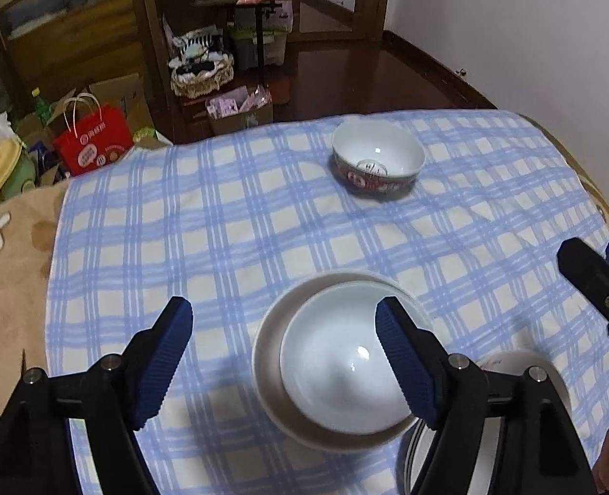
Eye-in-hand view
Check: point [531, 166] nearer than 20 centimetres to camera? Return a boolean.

false

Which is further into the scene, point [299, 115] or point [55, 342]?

point [299, 115]

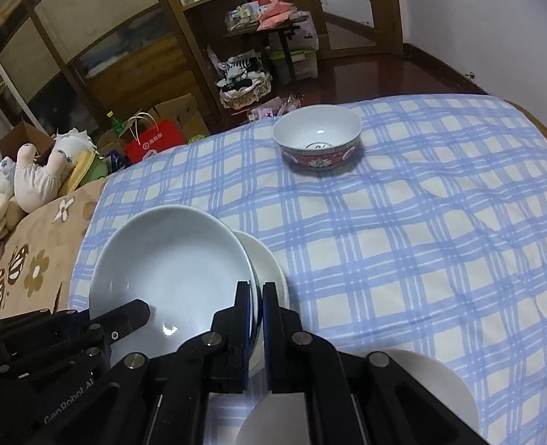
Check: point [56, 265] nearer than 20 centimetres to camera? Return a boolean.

false

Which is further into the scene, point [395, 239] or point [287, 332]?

point [395, 239]

